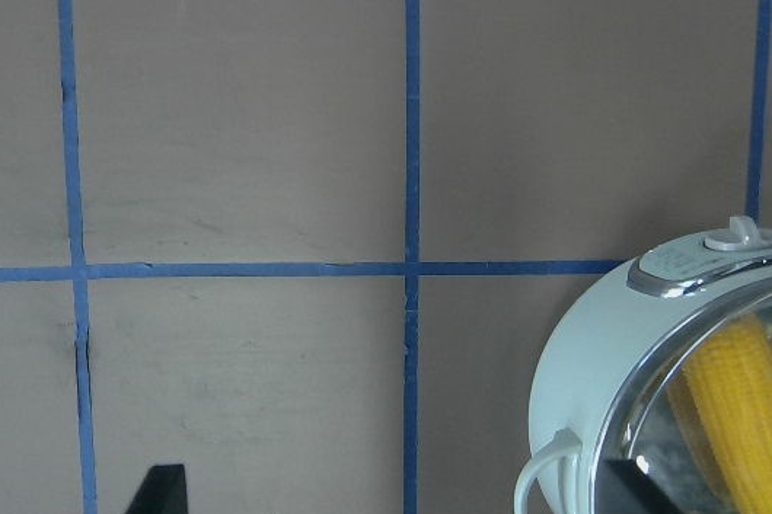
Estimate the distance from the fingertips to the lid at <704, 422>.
0.344 m

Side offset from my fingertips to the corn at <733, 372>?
Right by 0.221 m

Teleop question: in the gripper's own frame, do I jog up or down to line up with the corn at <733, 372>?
Down

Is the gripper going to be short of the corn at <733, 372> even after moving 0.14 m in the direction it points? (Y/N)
Y

